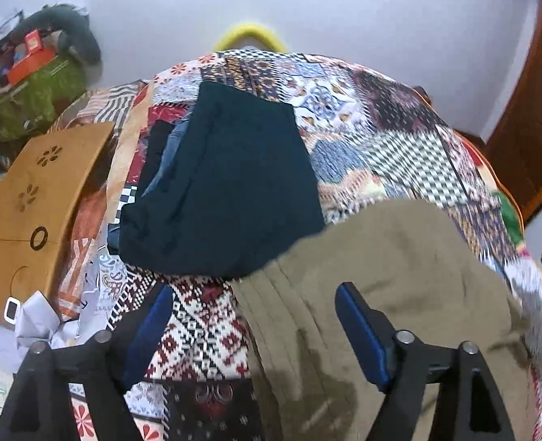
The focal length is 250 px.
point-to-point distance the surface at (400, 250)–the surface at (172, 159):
0.311 m
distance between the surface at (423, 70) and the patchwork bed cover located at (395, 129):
1.305 m
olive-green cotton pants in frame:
yes
